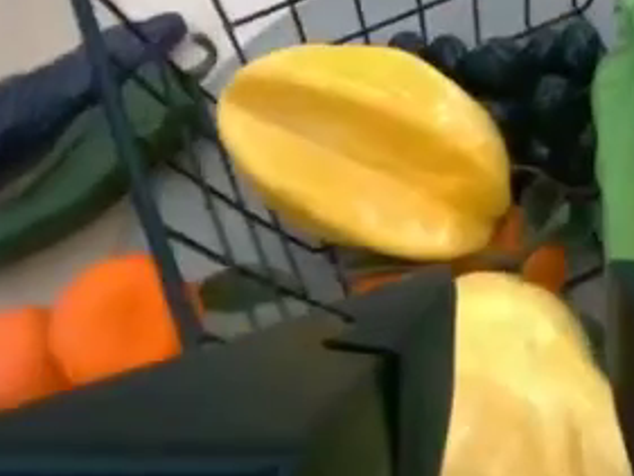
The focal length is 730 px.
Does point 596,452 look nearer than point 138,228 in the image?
Yes

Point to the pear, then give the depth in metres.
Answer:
(517,432), 0.159 metres

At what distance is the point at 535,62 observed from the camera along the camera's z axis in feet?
0.79

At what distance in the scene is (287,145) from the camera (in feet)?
0.78

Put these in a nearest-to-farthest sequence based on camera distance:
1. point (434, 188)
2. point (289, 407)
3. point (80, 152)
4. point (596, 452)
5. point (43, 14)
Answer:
point (289, 407)
point (596, 452)
point (434, 188)
point (80, 152)
point (43, 14)

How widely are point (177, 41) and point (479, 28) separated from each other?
13.7 cm

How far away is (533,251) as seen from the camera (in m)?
0.24

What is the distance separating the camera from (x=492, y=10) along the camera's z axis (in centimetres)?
33.5

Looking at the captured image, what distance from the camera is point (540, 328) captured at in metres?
0.17

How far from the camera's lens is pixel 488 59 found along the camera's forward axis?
0.797ft

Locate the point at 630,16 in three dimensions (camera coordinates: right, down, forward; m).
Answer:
(0.091, -0.065, 0.198)

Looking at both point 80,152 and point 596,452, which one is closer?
point 596,452

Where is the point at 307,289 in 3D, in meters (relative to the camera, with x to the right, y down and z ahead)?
(-0.002, 0.020, 0.298)

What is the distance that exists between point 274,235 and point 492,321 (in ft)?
0.49

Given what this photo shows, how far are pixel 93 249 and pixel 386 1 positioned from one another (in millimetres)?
173

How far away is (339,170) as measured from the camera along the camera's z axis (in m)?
0.23

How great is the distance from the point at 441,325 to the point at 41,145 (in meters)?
0.27

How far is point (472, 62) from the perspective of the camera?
0.808ft
